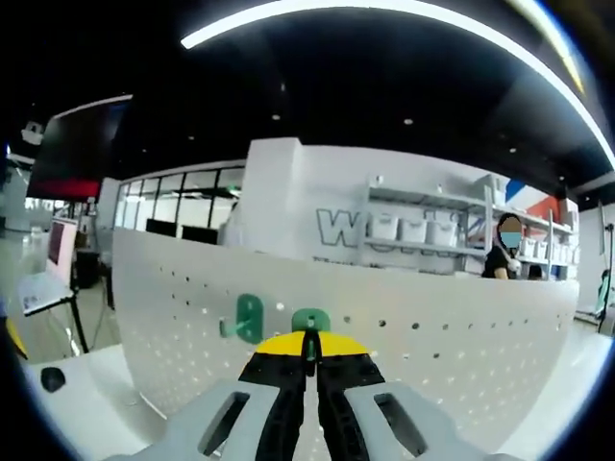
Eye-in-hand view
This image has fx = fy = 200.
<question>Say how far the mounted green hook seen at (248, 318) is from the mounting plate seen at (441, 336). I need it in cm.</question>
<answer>15.4</answer>
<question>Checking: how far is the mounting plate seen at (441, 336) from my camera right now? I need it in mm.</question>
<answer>117</answer>
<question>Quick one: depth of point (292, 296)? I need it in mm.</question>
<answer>146</answer>
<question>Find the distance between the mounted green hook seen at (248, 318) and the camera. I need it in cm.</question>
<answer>15.3</answer>
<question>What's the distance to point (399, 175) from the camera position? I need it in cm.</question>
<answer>247.8</answer>
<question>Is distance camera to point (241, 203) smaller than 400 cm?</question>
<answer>yes</answer>
